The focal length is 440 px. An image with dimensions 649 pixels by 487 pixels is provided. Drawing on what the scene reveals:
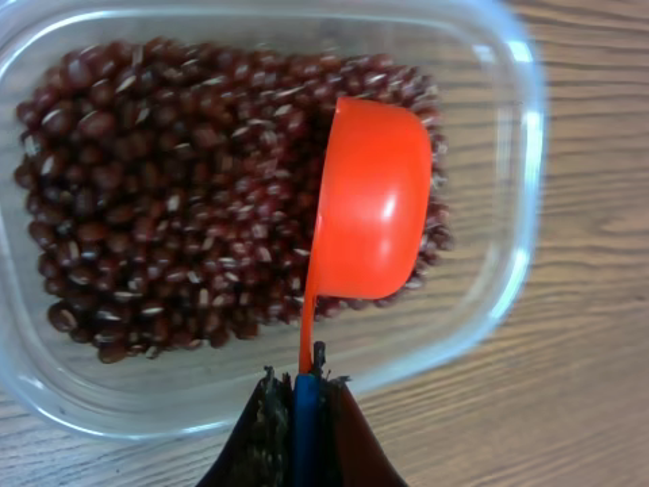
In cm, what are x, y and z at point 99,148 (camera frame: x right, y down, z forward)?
(-6.1, -2.6, 11.7)

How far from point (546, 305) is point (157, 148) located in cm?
24.4

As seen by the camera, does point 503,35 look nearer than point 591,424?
Yes

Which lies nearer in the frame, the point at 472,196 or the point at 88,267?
the point at 88,267

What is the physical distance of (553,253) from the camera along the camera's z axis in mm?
261

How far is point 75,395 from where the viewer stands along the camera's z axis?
0.574ft

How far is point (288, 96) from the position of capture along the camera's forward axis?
139mm

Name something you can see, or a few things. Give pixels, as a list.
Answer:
- orange plastic scoop [375, 203]

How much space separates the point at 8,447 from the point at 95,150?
0.442ft

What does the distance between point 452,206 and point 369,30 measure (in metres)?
0.093

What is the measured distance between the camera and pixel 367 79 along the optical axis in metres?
0.154

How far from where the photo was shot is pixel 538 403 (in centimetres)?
29.2

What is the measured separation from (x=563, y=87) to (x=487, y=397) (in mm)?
183

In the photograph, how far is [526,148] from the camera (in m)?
0.232

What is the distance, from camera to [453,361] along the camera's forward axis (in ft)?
0.826

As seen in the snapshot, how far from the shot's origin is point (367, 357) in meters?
0.227

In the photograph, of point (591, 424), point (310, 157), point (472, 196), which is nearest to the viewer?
point (310, 157)

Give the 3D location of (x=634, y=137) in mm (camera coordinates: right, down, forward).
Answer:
(185, -63, 263)
